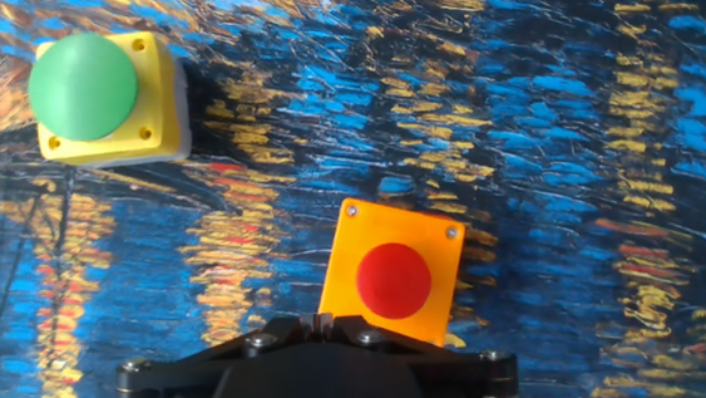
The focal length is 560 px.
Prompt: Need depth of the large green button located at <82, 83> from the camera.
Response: 31.1 cm.

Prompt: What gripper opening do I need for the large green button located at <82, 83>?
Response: 5.8 cm.

